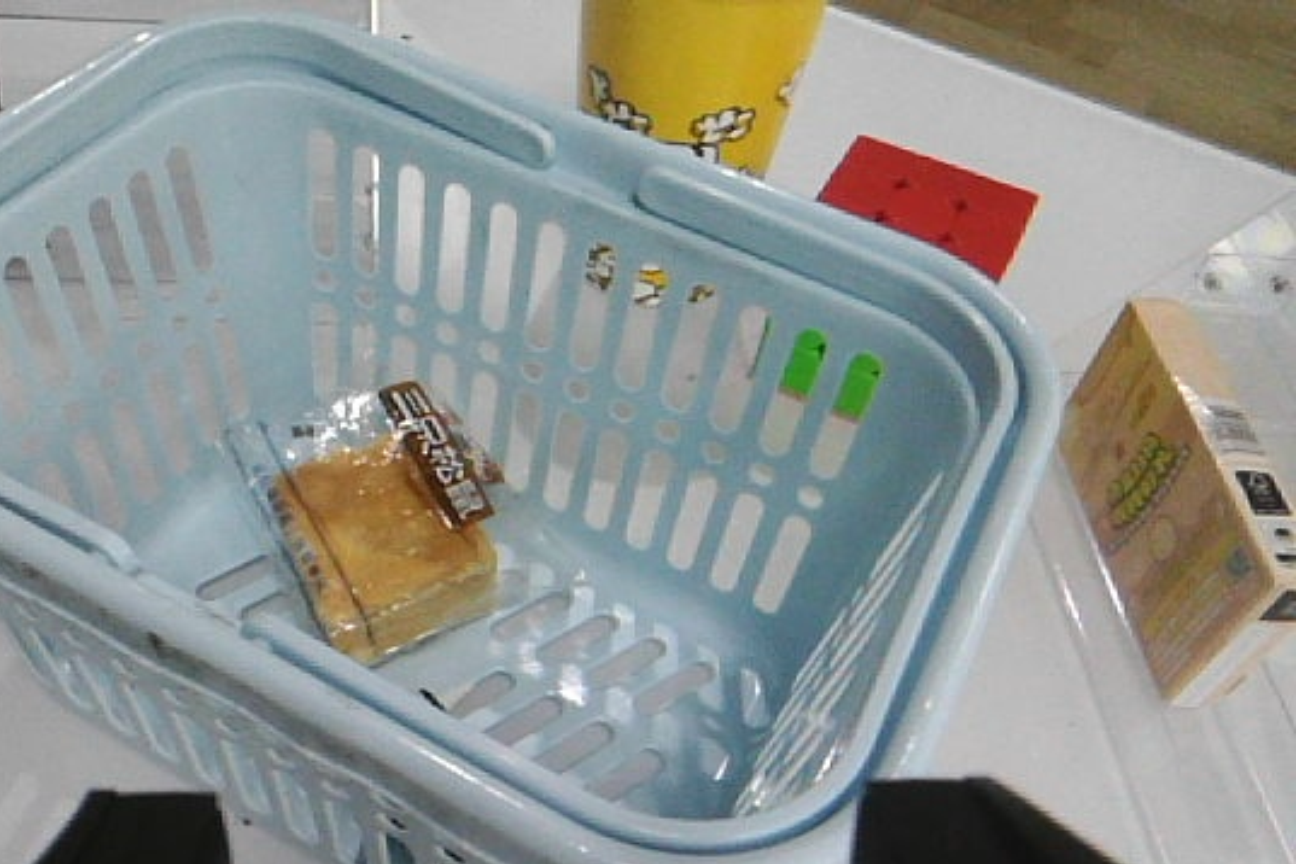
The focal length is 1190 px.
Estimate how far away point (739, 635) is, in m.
0.479
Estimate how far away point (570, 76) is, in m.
0.750
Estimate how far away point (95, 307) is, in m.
0.407
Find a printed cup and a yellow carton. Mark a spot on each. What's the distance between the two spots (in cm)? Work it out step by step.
Printed cup: pixel (698, 73), depth ≈ 50.3 cm
Yellow carton: pixel (1181, 493), depth ≈ 47.4 cm
Difference in the image plane ≈ 25.8 cm
Depth difference = 50.3 - 47.4 = 2.9 cm
Distance = √(difference in the image plane² + depth difference²) = √(25.8² + 2.9²) = 26.0 cm
